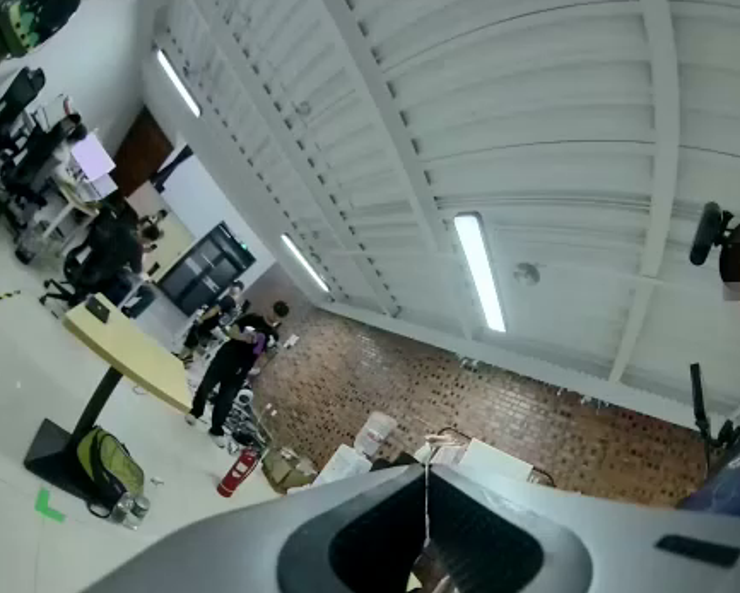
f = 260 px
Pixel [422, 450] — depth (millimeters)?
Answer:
about 1963mm
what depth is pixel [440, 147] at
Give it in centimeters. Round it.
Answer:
about 187cm
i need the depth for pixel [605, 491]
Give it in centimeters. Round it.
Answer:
about 117cm
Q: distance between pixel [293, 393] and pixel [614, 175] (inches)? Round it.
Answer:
about 186in
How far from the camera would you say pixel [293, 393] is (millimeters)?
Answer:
about 4116mm
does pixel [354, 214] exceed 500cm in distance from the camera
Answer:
no
